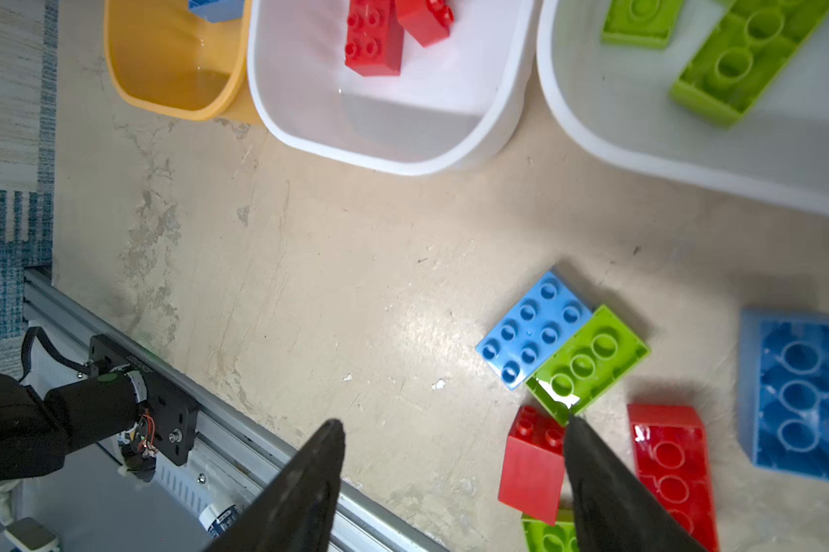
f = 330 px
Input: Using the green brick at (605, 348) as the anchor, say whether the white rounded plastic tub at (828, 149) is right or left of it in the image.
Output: right
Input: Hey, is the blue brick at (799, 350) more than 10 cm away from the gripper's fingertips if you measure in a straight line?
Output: yes
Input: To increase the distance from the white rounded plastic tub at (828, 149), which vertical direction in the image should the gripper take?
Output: down
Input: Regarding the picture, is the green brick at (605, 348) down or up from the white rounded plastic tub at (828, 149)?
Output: down
